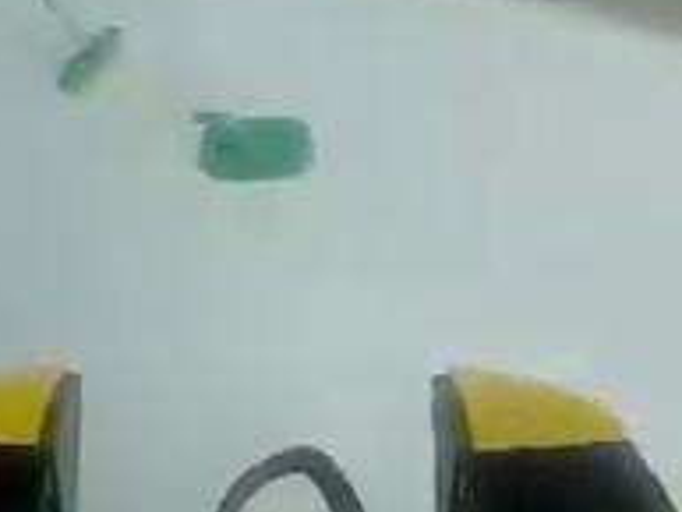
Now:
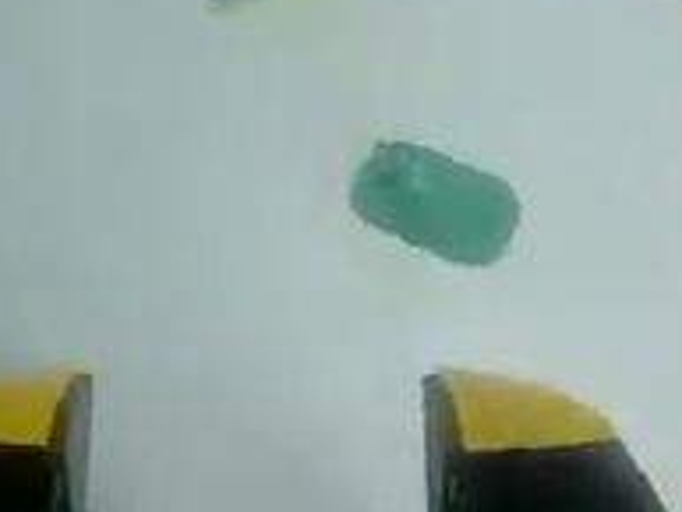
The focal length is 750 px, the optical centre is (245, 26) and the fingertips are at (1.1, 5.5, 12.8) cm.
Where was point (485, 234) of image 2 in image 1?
[295, 155]
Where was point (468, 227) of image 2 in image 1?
[282, 155]
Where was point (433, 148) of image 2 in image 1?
[247, 121]
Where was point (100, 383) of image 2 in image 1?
[85, 383]
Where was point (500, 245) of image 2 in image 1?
[306, 158]
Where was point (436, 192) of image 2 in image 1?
[252, 137]
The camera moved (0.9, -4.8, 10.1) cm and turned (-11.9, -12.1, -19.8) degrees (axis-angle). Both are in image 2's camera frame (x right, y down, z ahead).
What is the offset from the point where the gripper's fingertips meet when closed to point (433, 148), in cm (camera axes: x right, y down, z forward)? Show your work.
Same point in image 1: (247, 121)
Lens distortion: small
With the camera's turn undone = (247, 121) rotated by (11.9, 12.1, 19.8) degrees = (399, -10)
Disparity in y = -10 - 148 = -158 px
Pixels from centre = -10 - 26 = -36 px
Depth = (focal length * move down - pixels from centre * move ahead) / disparity = (750 * (-4.8) - (-36) * 10.1) / (-158) = (-3600 - (-363.6)) / (-158) = -3236.4 / (-158) = 20.5 cm
Right of the camera ≈ 5.3 cm
Down from the camera ≈ 3.4 cm
From the fingertips = (right, down, depth) - fingertips = (5.3, 3.4, 20.5) - (1.1, 5.5, 12.8) = (4.2, -2.1, 7.7) cm
Between the fingers? no
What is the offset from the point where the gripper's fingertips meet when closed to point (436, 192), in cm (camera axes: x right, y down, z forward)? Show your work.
Same point in image 1: (252, 137)
Lens distortion: small
With the camera's turn undone = (252, 137) rotated by (11.9, 12.1, 19.8) degrees = (398, 7)
Disparity in y = 7 - 192 = -185 px
Pixels from centre = 7 - 26 = -19 px
Depth = (focal length * move down - pixels from centre * move ahead) / disparity = (750 * (-4.8) - (-19) * 10.1) / (-185) = (-3600 - (-191.9)) / (-185) = -3408.1 / (-185) = 18.4 cm
Right of the camera ≈ 4.9 cm
Down from the camera ≈ 4.2 cm
From the fingertips = (right, down, depth) - fingertips = (4.9, 4.2, 18.4) - (1.1, 5.5, 12.8) = (3.8, -1.3, 5.6) cm
Between the fingers? no
